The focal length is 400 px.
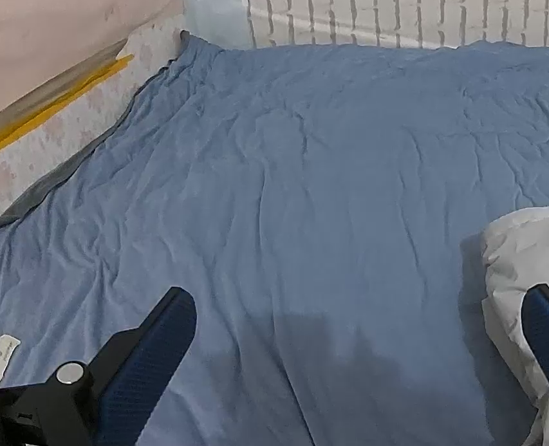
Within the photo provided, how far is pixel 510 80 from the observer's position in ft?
2.986

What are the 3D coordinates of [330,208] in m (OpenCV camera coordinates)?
(0.091, -0.024, 0.651)

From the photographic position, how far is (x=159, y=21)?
120.1 centimetres

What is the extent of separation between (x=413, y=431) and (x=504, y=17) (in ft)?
4.411

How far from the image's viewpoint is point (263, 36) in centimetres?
139.0

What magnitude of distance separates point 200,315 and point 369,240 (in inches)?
10.35

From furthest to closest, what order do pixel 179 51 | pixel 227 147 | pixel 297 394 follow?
pixel 179 51 → pixel 227 147 → pixel 297 394

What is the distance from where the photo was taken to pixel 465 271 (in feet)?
1.593

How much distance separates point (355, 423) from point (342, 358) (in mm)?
84

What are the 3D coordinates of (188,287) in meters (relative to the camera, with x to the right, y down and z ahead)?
(-0.124, 0.092, 0.564)

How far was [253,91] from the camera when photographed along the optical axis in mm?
1107

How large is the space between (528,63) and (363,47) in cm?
55.5

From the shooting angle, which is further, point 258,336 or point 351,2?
point 351,2

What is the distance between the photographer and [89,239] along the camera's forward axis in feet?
2.268

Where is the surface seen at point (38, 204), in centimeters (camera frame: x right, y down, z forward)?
(-52.5, -2.8, 77.7)

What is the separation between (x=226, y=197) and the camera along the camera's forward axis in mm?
720

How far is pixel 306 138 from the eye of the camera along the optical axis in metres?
0.845

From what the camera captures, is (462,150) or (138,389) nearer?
(138,389)

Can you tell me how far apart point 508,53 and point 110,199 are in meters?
1.215

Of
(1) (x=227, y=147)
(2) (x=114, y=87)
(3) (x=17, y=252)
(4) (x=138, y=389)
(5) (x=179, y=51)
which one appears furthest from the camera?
(5) (x=179, y=51)

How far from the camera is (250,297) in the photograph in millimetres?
534

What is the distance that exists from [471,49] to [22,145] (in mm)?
1320

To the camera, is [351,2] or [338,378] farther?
[351,2]
